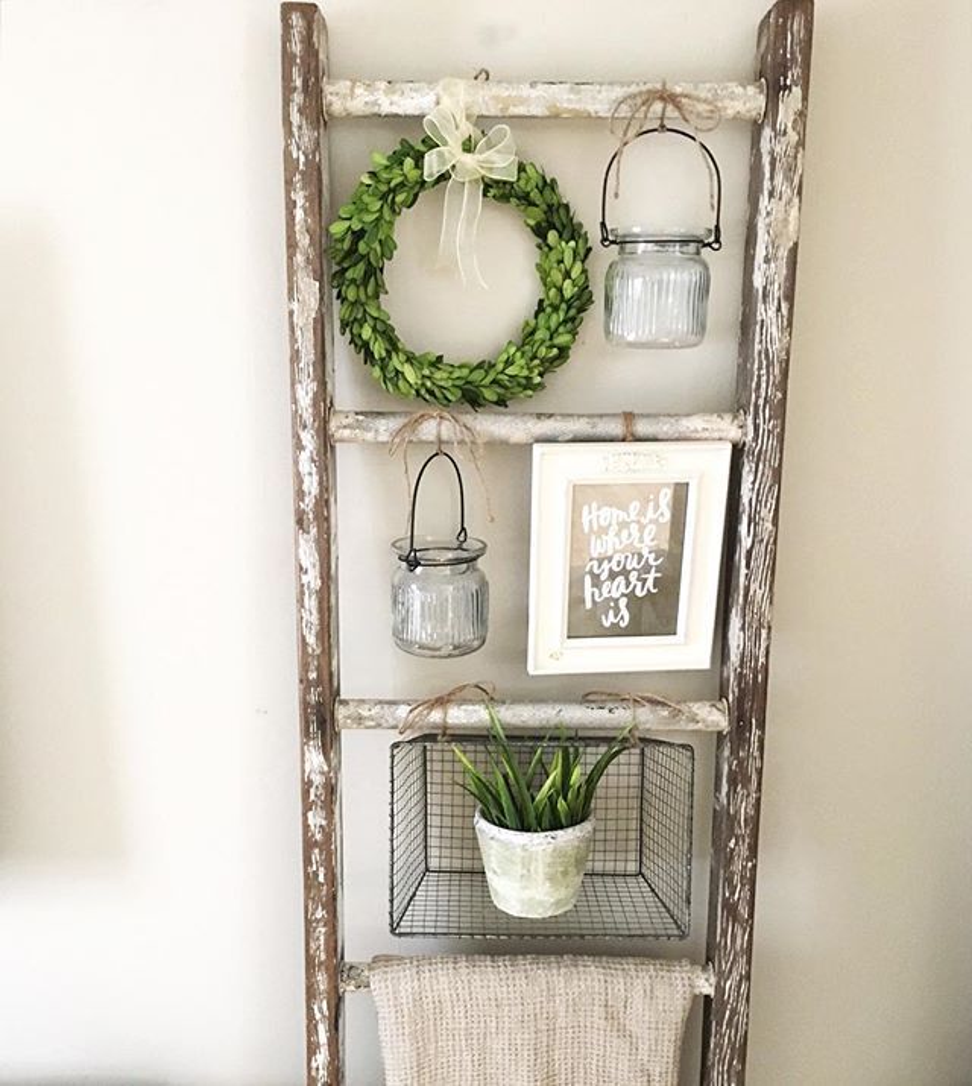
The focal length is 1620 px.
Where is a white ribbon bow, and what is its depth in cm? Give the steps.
Pixel: (463, 172)
Endpoints: (459, 79), (465, 280)
Size in pixels = √((465 - 459)² + (280 - 79)²) = 201 px
True size ≈ 21.2 cm
Distance = focal length × true size / size in pixels = 1620 × 21.2 / 201 = 170.9 cm
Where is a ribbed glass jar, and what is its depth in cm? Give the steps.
Pixel: (439, 597)
Endpoints: (439, 539), (439, 655)
Size in pixels = 655 - 539 = 116 px
True size ≈ 12.7 cm
Distance = focal length × true size / size in pixels = 1620 × 12.7 / 116 = 177.4 cm
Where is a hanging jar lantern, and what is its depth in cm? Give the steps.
Pixel: (659, 271)
Endpoints: (646, 347), (684, 131)
Size in pixels = √((684 - 646)² + (347 - 131)²) = 219 px
True size ≈ 23.3 cm
Distance = focal length × true size / size in pixels = 1620 × 23.3 / 219 = 172.4 cm
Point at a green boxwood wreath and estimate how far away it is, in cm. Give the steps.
Pixel: (378, 246)
Endpoints: (330, 228), (576, 334)
Size in pixels = √((576 - 330)² + (334 - 228)²) = 268 px
True size ≈ 29.1 cm
Distance = focal length × true size / size in pixels = 1620 × 29.1 / 268 = 175.9 cm
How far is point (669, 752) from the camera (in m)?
1.905
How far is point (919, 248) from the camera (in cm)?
183.5
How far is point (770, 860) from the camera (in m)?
1.971
